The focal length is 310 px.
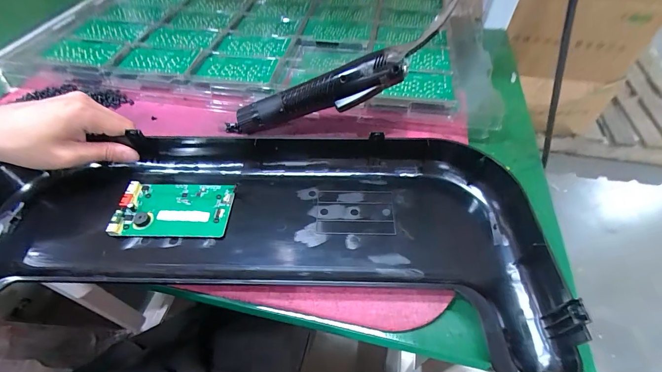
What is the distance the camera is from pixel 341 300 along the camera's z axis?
0.26 m

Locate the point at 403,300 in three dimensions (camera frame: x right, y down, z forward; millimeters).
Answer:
(60, 94, 258)

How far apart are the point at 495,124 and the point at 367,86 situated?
162 millimetres

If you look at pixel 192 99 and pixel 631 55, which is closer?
pixel 192 99

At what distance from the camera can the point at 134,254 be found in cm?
28.2

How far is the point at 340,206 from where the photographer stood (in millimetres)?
312

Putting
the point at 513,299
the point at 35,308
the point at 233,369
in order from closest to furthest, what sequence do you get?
1. the point at 513,299
2. the point at 233,369
3. the point at 35,308

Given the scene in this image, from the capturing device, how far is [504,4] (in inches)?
20.51

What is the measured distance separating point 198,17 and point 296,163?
0.40 m

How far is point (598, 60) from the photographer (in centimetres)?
103.6

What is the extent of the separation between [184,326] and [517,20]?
121.5 centimetres

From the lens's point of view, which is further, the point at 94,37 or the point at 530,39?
the point at 530,39

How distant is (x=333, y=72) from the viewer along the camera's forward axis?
332mm

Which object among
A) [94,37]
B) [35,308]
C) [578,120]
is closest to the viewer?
[94,37]

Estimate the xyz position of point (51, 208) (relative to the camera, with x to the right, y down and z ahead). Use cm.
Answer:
(-28.7, 2.4, 32.2)

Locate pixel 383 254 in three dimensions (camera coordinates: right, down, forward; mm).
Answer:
(46, 61, 280)

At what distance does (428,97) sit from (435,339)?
0.886ft

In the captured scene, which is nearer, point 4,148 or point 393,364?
point 4,148

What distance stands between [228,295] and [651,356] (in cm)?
129.3

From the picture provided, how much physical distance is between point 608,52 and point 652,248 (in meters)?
0.72

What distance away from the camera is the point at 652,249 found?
1.14m

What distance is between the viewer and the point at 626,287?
3.461 feet

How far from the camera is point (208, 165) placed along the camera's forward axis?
1.095 feet
